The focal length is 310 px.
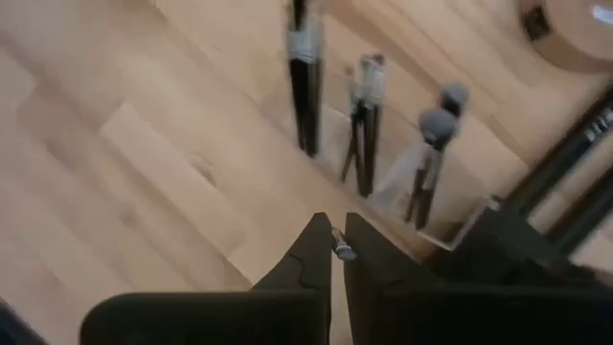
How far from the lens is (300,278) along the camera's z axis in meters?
0.063

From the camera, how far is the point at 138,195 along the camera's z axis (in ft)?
1.051

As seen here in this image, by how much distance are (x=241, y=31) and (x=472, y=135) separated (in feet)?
0.842

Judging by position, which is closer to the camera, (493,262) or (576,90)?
(493,262)

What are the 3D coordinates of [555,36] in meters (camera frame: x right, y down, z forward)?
(0.231, -0.126, 0.284)

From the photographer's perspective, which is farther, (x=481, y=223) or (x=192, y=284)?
(x=192, y=284)

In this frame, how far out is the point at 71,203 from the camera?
0.322 meters

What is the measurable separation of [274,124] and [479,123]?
207 mm

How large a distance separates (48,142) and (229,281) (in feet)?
0.782

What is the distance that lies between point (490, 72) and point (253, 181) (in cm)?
26.4

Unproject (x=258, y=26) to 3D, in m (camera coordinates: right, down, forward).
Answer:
(-0.046, -0.151, 0.316)

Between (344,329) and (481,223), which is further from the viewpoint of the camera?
(344,329)

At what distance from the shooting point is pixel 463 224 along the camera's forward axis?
312mm

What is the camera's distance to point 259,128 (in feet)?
1.039

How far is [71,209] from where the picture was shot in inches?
12.68

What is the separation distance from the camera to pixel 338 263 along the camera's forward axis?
0.304ft

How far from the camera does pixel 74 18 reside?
12.60 inches
